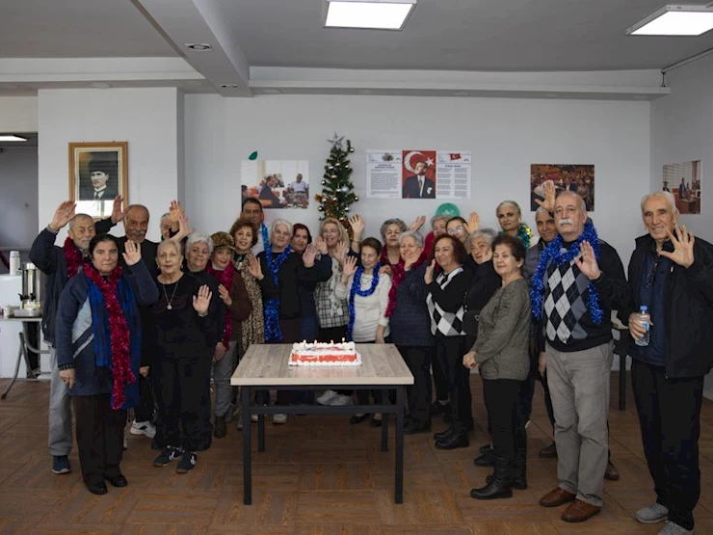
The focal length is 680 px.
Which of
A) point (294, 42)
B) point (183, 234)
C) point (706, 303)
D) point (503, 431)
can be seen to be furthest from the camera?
point (294, 42)

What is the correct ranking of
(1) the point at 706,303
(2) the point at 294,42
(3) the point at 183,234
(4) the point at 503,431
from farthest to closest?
1. (2) the point at 294,42
2. (3) the point at 183,234
3. (4) the point at 503,431
4. (1) the point at 706,303

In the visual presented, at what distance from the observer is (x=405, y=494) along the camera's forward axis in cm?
409

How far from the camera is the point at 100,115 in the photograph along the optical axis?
7370 mm

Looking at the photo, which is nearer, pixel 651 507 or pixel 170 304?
pixel 651 507

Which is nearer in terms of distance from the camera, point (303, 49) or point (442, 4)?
point (442, 4)

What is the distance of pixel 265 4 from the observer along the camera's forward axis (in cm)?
530

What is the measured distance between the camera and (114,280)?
421cm

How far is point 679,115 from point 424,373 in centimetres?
432

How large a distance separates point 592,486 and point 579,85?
5.04m

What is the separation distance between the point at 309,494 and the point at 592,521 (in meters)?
1.61

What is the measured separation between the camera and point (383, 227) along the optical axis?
19.1 ft

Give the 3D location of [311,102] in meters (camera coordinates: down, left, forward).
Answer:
(-1.87, 0.51, 7.70)

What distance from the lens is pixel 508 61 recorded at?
23.0 ft

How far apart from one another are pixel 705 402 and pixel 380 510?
4063mm

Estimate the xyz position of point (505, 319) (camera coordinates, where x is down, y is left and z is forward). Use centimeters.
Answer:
(30, -87, 395)

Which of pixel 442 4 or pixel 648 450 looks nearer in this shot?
pixel 648 450

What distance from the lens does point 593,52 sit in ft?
22.0

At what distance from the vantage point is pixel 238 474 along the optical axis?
441 cm

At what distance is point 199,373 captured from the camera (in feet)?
14.8

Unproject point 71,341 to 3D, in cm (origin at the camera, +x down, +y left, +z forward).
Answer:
(44, 169, 404)

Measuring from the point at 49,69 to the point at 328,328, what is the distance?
4.07 metres

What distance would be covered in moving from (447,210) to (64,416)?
15.4 ft
